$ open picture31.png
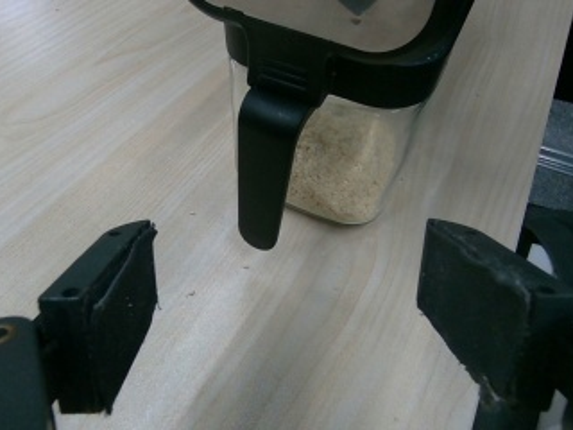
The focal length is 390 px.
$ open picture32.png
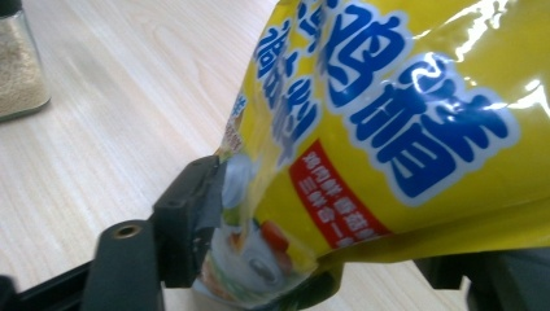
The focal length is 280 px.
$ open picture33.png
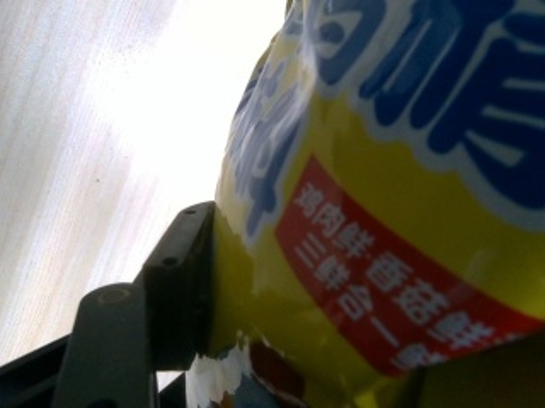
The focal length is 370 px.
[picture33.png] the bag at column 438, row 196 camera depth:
4.9 cm
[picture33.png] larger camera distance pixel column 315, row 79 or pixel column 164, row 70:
pixel column 164, row 70
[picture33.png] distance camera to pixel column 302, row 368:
6.6 cm
